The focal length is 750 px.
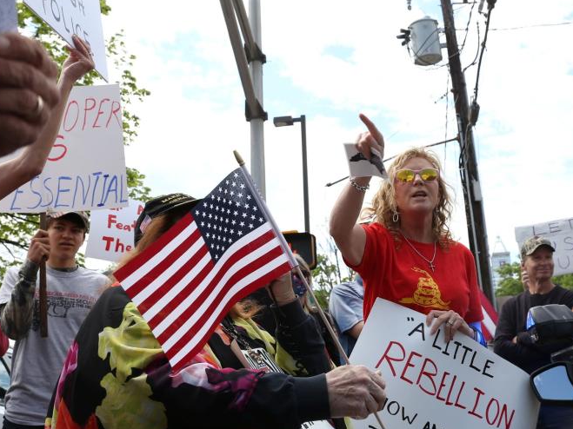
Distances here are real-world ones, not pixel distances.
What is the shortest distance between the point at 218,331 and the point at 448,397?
1179mm

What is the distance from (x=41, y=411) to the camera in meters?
4.19

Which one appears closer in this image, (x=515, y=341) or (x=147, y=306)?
(x=147, y=306)

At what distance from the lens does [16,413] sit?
4249mm

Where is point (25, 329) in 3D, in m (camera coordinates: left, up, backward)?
(1.50, -0.66, -4.41)

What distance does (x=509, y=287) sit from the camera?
7509 centimetres

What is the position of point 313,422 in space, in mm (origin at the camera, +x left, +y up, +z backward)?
(-86, -655, -2383)

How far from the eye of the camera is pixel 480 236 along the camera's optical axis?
47.0ft

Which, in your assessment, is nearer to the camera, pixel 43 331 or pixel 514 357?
pixel 43 331

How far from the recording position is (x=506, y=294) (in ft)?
245

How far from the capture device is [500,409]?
3.06 metres

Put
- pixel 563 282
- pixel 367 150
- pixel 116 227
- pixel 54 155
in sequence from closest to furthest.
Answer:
pixel 367 150, pixel 54 155, pixel 116 227, pixel 563 282

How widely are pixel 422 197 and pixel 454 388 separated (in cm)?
99

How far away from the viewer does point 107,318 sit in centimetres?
221

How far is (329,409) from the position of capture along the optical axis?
6.74 feet

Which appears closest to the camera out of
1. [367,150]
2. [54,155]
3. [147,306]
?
[147,306]

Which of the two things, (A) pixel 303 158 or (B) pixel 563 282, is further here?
(B) pixel 563 282

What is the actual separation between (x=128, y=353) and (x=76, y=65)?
3.43 ft

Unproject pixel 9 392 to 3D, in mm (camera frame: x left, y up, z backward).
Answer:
(1590, -1020, -4424)

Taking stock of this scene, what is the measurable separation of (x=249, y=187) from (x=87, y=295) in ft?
8.25

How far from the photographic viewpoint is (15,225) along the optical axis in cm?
1801

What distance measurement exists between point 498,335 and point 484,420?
3.03 m

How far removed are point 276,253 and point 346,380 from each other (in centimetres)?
53
